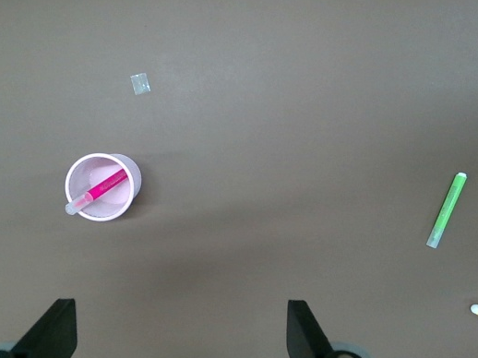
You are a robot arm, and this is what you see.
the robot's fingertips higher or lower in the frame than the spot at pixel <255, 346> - higher
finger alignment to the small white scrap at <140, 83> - 9.0 cm left, 16.4 cm up
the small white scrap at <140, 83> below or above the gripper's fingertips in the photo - above
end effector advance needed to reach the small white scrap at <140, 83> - 39.7 cm
